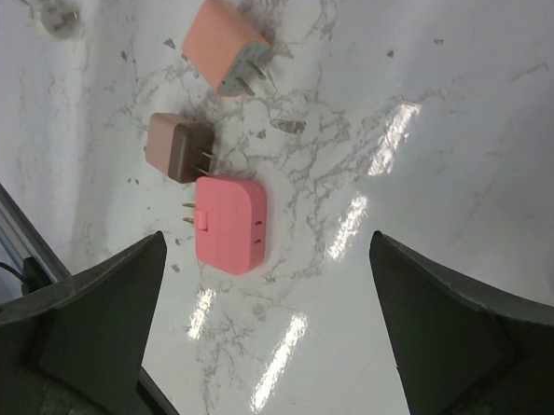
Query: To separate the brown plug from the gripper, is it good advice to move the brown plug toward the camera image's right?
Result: No
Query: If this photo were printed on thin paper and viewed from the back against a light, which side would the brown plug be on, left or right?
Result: Right
